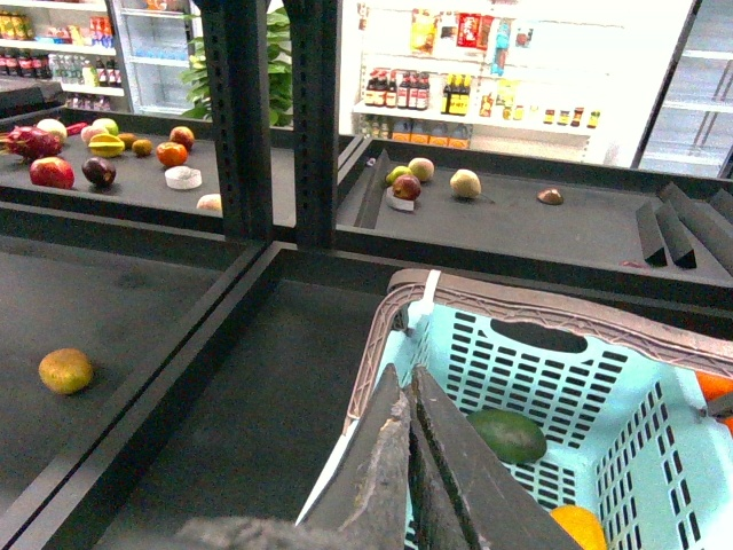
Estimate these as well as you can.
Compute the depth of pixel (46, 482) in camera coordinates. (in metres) ~0.447 m.
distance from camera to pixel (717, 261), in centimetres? ~109.2 cm.
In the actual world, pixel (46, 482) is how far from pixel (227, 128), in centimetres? ~58.3 cm.
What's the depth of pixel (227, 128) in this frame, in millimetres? ~792 mm.
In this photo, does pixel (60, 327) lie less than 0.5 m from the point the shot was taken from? No.
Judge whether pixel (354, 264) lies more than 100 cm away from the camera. No.
